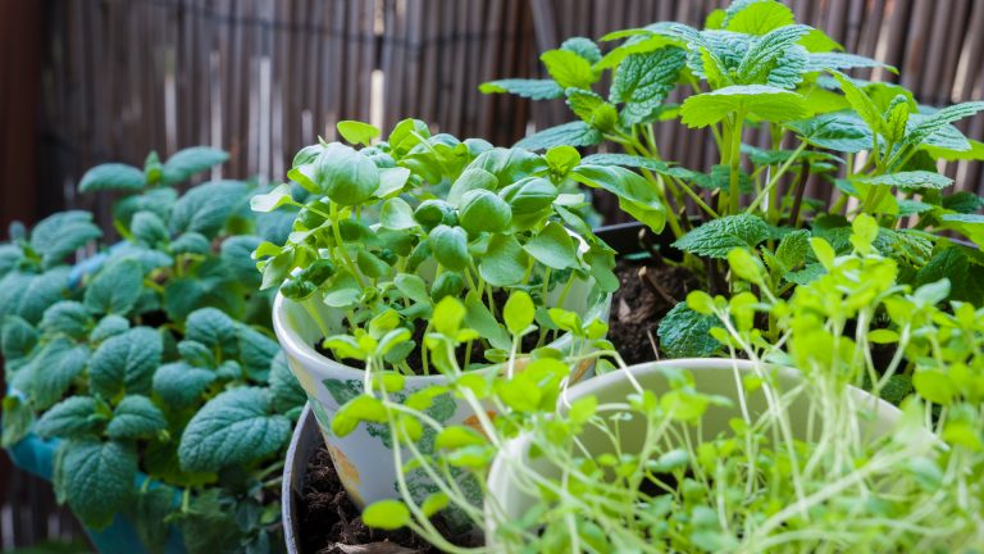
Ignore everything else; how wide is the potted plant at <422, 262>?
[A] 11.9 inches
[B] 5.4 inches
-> B
